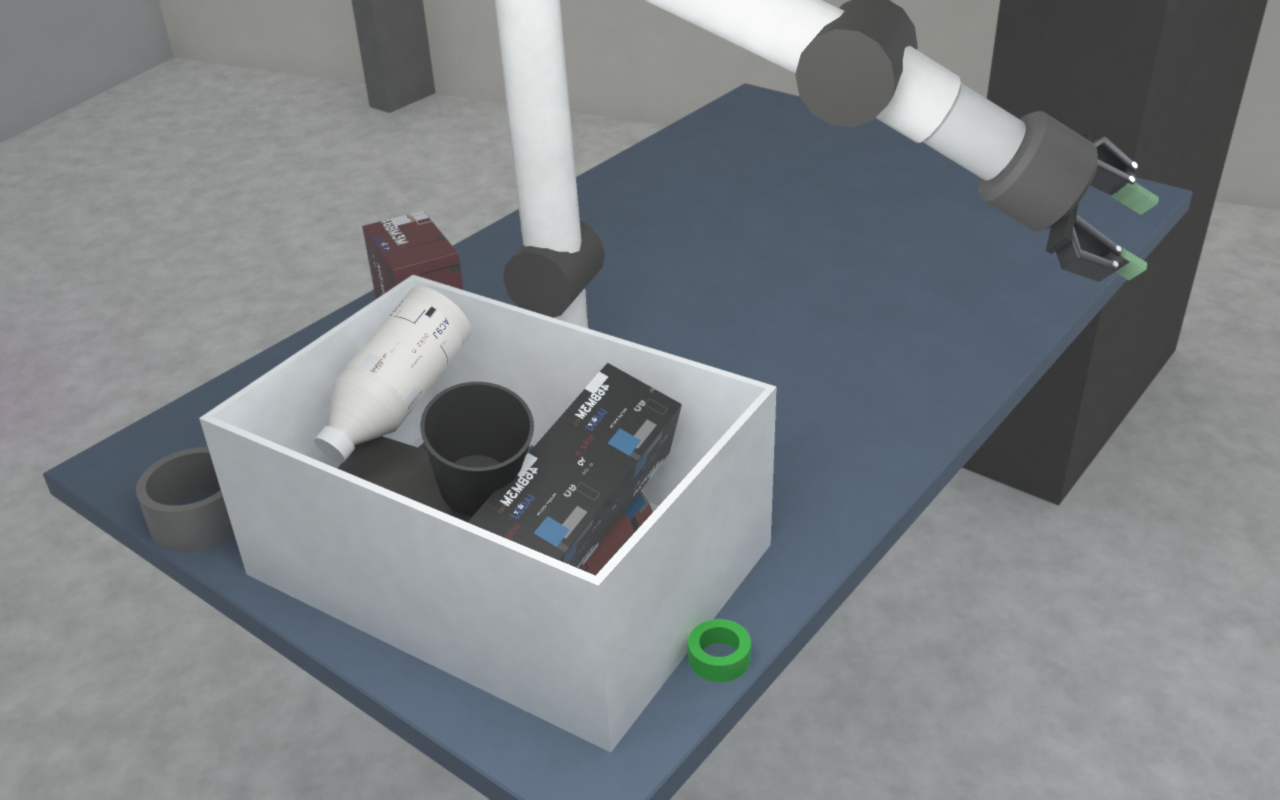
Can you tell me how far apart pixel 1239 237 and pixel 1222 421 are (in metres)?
0.854

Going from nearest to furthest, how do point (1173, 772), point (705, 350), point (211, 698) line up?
point (705, 350) → point (1173, 772) → point (211, 698)

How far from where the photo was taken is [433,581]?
2.979ft

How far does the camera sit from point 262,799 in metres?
1.837

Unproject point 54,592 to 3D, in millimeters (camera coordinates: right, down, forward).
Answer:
(-1065, 350, 2219)

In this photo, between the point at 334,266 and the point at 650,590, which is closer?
the point at 650,590

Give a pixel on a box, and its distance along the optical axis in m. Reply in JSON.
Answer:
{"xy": [585, 469], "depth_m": 0.939}

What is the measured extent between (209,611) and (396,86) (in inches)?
91.03

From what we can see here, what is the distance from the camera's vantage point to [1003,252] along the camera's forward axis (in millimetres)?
1489

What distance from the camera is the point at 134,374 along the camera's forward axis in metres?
2.798

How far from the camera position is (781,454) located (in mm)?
1180

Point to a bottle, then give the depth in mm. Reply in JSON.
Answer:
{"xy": [393, 371], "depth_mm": 996}

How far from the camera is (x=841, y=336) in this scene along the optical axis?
1348mm

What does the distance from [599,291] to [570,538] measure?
0.593m

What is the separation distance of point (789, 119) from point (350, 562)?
113.7 cm

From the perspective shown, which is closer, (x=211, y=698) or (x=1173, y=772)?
(x=1173, y=772)

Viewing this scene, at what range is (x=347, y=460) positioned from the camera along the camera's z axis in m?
1.013

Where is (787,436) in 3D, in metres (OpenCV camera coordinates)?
(0.146, 0.036, 1.203)

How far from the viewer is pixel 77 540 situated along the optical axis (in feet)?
7.656
